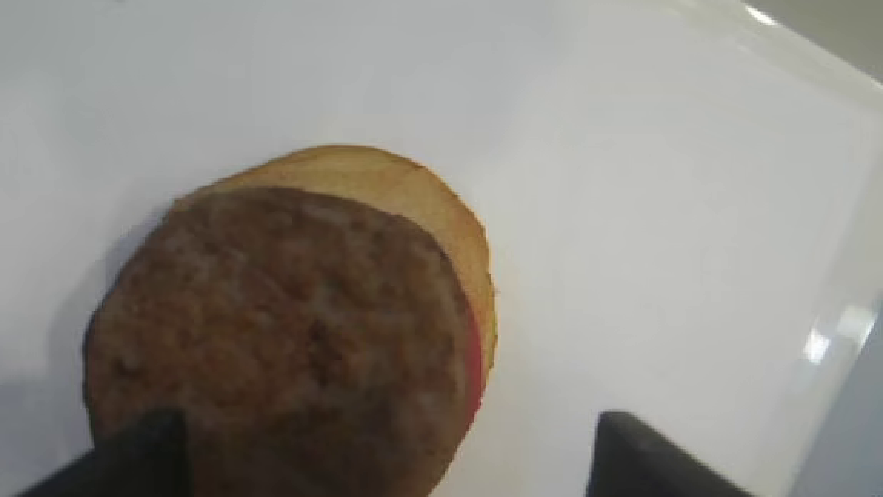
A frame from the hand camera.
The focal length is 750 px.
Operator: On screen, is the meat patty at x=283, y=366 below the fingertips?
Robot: No.
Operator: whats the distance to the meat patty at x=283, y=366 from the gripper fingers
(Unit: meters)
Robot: 0.056 m, roughly.
